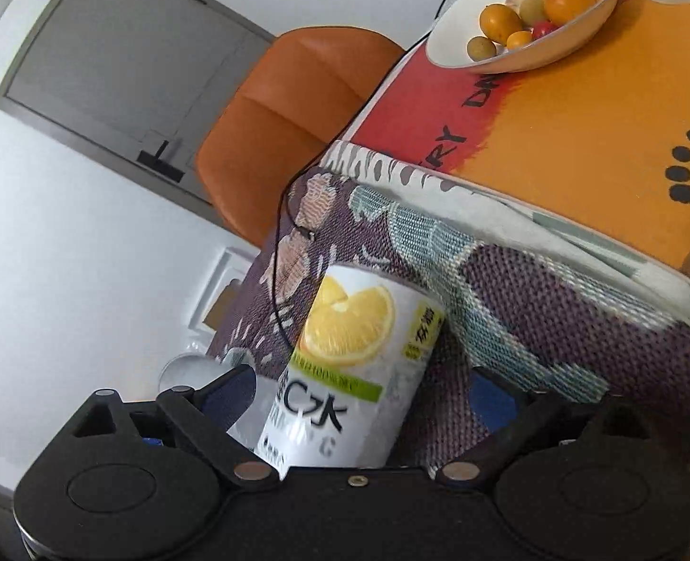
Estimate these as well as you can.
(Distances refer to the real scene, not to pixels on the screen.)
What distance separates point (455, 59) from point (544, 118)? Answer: 10.0 centimeters
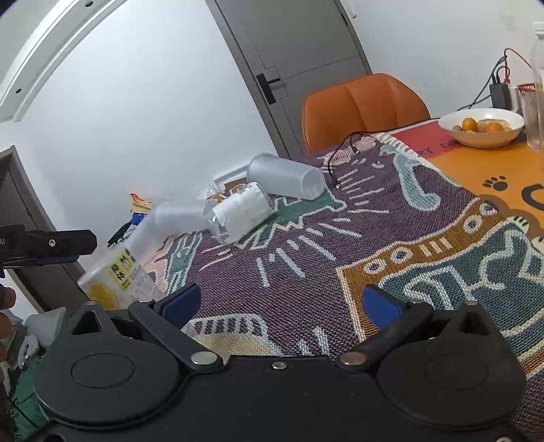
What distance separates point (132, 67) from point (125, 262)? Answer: 196.3 centimeters
